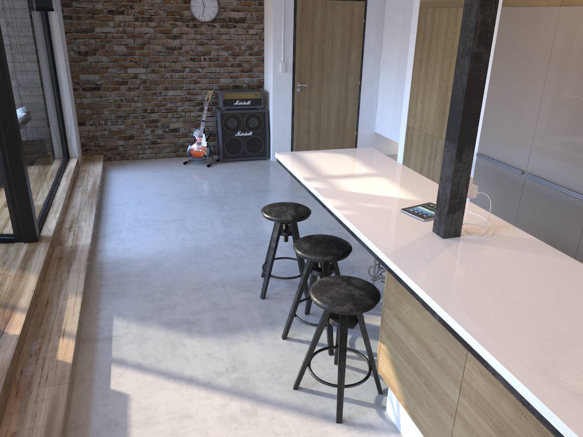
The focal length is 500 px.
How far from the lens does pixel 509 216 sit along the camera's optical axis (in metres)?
4.03

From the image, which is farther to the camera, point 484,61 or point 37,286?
point 37,286

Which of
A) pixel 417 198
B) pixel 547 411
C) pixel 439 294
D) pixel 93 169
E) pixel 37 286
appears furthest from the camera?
pixel 93 169

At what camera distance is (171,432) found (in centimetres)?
247

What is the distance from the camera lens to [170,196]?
18.6 ft

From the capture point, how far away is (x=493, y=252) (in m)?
2.32

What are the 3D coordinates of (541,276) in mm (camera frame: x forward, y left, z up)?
(2110, -1043, -211)

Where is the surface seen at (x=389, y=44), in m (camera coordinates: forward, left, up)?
(6.72, -1.31, 2.43)

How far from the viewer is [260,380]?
9.29 ft

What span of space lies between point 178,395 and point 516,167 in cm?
296

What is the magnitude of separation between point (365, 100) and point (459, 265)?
5.35 meters

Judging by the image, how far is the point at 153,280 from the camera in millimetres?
3868

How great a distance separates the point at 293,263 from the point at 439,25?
2.62m

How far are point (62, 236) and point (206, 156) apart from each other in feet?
9.01

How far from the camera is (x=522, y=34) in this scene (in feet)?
12.2

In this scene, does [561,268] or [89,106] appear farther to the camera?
[89,106]

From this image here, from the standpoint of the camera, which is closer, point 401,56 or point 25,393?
point 25,393

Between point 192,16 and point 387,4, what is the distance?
257cm

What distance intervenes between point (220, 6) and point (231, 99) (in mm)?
1191

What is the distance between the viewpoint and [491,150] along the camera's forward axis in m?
4.17

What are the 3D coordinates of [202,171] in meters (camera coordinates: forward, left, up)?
(6.56, 1.15, 0.71)

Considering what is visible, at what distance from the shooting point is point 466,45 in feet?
7.05

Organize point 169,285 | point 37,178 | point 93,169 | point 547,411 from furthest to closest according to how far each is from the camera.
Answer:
1. point 93,169
2. point 37,178
3. point 169,285
4. point 547,411
